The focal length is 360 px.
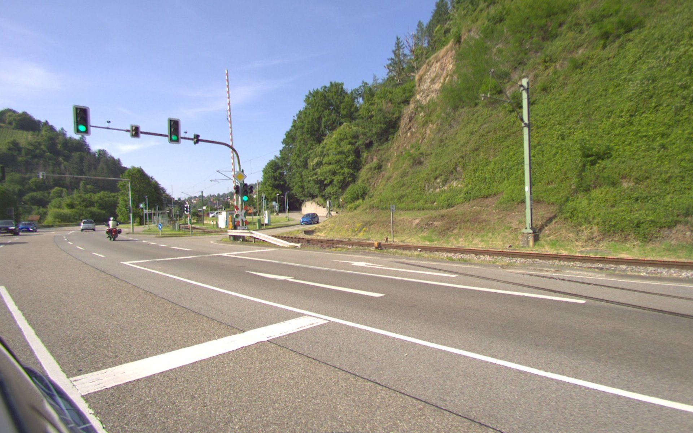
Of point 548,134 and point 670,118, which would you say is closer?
point 670,118

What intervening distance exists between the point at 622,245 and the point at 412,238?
11.4m

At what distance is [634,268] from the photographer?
10.8 metres

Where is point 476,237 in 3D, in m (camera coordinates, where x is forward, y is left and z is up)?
(19.74, -7.44, -1.21)

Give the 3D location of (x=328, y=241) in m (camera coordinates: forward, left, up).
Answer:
(30.69, 1.09, -2.19)

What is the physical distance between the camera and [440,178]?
28.8m

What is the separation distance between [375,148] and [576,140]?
160ft

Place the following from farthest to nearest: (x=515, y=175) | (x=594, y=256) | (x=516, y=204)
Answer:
1. (x=515, y=175)
2. (x=516, y=204)
3. (x=594, y=256)

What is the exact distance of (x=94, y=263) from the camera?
52.0ft

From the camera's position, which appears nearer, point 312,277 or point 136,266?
point 312,277

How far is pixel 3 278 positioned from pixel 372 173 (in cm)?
5690

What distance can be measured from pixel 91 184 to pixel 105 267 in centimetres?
3041

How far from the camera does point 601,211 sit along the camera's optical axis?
16267 millimetres

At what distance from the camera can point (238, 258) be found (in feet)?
53.2

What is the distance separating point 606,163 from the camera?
59.8ft

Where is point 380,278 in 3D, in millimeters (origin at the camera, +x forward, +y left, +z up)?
(10003, -1101, -1702)

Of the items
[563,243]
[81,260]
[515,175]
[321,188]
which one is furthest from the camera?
[321,188]

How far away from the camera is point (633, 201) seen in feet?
51.4

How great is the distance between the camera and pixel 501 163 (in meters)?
24.8

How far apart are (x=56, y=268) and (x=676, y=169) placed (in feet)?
85.7

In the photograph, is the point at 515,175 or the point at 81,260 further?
the point at 515,175

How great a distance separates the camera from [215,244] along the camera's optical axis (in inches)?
1131

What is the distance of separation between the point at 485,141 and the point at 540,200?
29.2 ft
